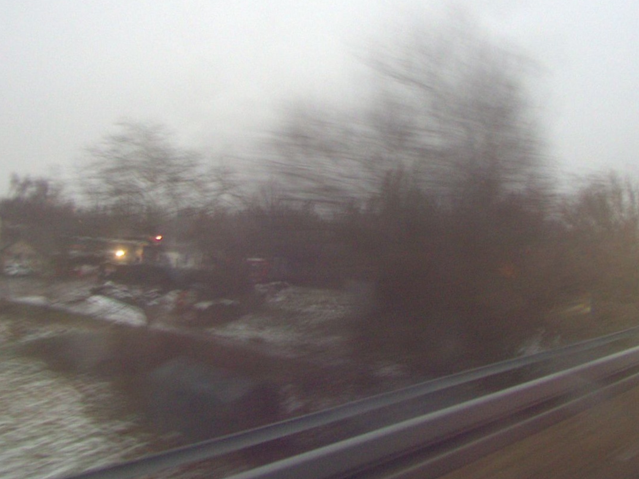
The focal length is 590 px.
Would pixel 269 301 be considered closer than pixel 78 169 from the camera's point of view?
Yes

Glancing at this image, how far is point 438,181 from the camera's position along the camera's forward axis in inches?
318

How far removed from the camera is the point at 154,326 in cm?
1242

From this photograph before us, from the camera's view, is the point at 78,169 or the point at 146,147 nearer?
the point at 146,147

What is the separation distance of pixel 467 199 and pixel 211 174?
12.9ft

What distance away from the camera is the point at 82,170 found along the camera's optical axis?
3623 cm

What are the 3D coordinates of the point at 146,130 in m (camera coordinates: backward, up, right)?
(-32.86, 5.94, -9.81)

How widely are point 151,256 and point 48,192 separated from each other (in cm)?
788

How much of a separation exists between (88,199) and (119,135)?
14.1ft

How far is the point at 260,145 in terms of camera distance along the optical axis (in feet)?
29.1

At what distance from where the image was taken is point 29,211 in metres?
32.0

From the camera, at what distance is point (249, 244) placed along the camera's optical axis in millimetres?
9278

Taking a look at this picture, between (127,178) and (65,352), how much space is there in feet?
34.2

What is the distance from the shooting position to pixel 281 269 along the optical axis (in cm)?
1044

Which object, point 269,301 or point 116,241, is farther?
point 116,241

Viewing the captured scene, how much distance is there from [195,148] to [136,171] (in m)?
24.0

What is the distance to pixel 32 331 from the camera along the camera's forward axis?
3903 centimetres

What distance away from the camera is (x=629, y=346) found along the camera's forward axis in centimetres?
1691

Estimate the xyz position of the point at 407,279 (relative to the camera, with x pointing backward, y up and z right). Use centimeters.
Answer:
(-852, -55, 124)

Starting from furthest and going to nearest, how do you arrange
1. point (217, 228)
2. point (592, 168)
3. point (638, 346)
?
point (638, 346)
point (592, 168)
point (217, 228)

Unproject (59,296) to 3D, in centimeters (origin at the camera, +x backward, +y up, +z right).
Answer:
(-3725, -354, -1686)

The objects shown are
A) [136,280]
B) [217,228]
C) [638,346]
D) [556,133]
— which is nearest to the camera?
[217,228]

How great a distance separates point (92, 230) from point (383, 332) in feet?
84.8
